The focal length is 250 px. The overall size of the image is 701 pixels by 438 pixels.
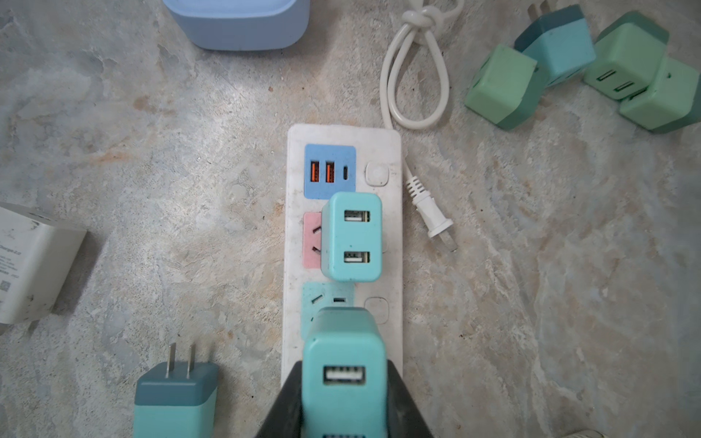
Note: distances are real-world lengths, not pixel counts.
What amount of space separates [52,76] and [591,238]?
0.46 meters

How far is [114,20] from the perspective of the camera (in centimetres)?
19.1

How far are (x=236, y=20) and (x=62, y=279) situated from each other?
8.10 inches

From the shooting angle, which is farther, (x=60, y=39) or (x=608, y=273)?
(x=608, y=273)

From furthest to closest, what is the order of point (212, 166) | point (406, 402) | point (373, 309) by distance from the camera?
point (212, 166), point (373, 309), point (406, 402)

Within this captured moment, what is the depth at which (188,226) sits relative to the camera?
0.19m

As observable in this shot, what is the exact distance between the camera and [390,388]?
0.07 metres

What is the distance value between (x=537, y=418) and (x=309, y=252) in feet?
0.78

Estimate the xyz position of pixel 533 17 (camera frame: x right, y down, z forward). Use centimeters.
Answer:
(18.2, -18.8, 23.1)

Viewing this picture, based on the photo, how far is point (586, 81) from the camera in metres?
0.23

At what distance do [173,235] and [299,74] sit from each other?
0.517 feet

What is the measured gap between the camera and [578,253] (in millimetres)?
222

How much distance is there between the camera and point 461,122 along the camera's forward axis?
0.22 m

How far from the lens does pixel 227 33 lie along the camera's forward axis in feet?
0.58

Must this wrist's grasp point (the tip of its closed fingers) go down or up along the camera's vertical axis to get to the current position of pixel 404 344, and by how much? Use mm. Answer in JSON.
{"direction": "down", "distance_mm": 34}

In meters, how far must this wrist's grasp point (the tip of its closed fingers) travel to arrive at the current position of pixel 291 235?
0.09

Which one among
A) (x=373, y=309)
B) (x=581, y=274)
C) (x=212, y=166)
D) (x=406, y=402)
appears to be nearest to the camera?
(x=406, y=402)

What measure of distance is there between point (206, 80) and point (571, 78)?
12.70 inches

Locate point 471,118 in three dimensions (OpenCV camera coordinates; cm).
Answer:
(11.9, -9.6, 22.2)

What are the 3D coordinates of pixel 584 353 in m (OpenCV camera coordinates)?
(0.219, 0.100, 0.218)

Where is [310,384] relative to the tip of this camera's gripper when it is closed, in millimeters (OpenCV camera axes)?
(-9, -11, -26)

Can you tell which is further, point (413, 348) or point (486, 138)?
point (486, 138)

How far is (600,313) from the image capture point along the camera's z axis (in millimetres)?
223

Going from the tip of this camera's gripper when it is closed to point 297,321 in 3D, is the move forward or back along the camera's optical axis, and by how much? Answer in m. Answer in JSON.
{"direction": "forward", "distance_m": 0.068}

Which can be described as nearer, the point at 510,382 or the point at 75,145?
the point at 75,145

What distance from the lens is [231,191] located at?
194 millimetres

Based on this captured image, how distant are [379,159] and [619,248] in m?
0.24
